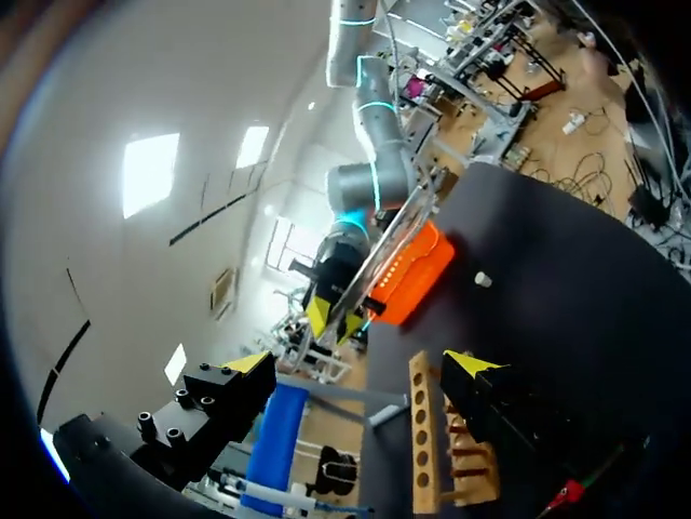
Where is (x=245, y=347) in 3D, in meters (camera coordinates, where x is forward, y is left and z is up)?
(4.276, 2.359, -1.633)

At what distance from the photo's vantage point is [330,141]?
4552 millimetres

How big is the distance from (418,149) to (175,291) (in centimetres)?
315.8

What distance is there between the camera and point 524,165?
1281mm

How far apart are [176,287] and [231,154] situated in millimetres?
1825

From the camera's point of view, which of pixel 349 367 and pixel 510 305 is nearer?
pixel 510 305

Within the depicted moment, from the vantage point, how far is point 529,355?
21.9 centimetres

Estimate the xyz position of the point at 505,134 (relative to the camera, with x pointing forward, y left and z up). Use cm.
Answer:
(147.0, -134.0, 122.4)

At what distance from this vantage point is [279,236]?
5.834 m

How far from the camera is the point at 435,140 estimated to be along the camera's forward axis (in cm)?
155.2

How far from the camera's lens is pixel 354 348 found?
3.160 m

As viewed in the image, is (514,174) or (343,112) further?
(343,112)

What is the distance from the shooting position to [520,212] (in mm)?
336

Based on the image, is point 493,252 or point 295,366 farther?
point 295,366

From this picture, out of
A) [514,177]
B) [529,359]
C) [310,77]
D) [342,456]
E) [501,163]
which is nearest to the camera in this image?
[529,359]

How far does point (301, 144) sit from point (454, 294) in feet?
16.487

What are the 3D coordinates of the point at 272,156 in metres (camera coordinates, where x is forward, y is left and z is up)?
(3.340, 1.418, 1.926)

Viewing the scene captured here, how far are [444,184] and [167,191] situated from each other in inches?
104.71

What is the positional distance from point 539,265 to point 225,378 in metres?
0.376

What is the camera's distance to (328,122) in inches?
170.50

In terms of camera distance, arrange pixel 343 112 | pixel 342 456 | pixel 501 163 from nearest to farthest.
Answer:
pixel 342 456, pixel 501 163, pixel 343 112

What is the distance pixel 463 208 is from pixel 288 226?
18.383 feet

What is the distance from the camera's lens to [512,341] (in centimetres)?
26.0
